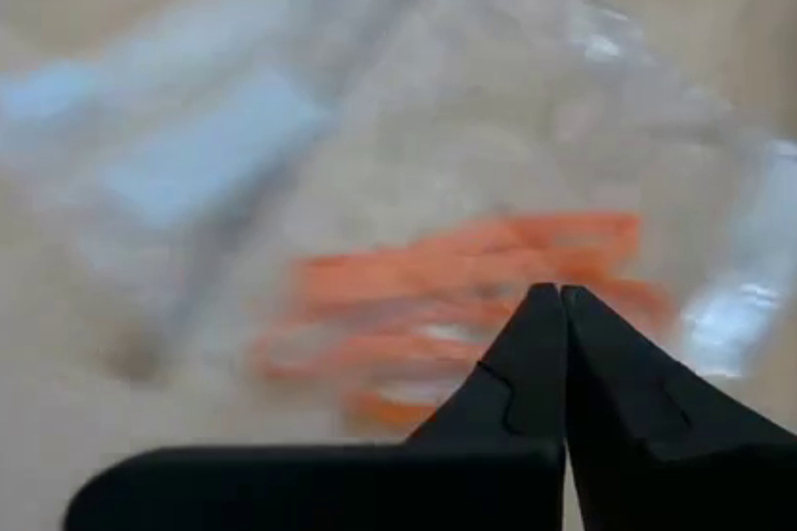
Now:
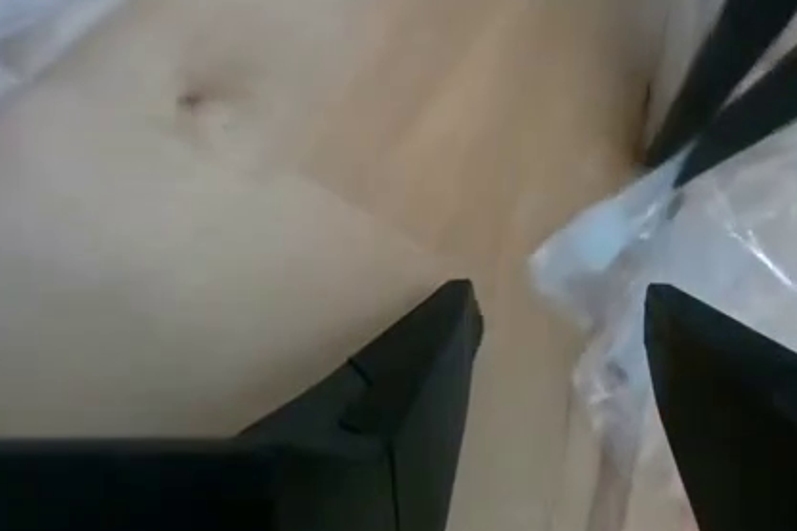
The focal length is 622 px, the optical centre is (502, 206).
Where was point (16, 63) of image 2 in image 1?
out of view
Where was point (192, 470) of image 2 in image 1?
on the gripper
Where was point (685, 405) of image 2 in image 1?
on the gripper
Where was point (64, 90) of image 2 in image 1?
out of view
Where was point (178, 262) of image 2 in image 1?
out of view
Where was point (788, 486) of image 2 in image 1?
on the gripper
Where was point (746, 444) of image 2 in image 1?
on the gripper
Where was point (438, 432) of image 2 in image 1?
on the gripper
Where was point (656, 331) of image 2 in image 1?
on the gripper
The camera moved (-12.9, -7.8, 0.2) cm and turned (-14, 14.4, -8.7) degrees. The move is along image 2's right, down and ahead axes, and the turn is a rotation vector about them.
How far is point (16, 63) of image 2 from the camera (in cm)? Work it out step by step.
In image 1: out of view, so can't triangulate
Depth by eye ≈ 8.3 cm
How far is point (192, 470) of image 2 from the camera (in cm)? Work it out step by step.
In image 1: it moves with the camera, so can't triangulate
Depth by eye ≈ 3.4 cm
